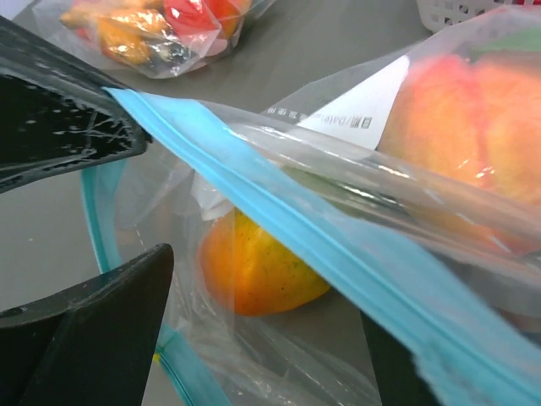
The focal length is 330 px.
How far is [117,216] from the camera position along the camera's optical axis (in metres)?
0.25

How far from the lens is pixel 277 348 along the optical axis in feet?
0.58

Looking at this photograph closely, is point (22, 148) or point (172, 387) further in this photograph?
point (172, 387)

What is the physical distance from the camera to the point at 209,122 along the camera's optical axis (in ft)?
0.23

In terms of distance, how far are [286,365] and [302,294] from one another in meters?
0.04

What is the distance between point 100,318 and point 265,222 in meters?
0.05

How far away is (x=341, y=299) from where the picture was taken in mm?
179

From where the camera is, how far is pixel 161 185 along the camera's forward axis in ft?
0.83

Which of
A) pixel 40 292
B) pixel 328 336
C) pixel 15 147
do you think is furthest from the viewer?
pixel 40 292

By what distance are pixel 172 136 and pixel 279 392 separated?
5.85 inches

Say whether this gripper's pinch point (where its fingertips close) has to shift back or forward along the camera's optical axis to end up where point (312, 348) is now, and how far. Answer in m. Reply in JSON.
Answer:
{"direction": "forward", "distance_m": 0.023}

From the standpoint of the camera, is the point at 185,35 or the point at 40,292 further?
the point at 185,35

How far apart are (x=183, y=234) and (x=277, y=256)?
10.0 cm

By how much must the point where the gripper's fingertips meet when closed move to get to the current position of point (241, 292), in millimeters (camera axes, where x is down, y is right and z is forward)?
(19, -9, 2)

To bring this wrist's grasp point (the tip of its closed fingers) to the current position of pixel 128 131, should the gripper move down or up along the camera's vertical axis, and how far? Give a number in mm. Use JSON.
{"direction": "up", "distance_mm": 39}

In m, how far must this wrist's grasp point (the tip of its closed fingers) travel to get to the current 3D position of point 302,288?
0.03

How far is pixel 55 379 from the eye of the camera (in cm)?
6.7

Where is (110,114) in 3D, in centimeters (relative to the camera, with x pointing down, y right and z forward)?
(-2.2, -3.8, 7.9)

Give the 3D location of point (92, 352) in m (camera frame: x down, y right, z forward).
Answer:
(0.036, -0.044, 0.081)

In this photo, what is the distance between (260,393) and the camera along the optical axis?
16.9 centimetres

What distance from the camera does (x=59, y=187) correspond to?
292mm

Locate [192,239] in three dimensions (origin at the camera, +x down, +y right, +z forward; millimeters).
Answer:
(23, -52, 221)

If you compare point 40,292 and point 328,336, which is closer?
point 328,336

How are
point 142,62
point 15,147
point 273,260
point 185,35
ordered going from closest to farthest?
point 15,147
point 273,260
point 185,35
point 142,62

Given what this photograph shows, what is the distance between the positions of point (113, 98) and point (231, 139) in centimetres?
3.4

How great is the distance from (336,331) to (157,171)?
18.0 centimetres

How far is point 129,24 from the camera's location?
293 millimetres
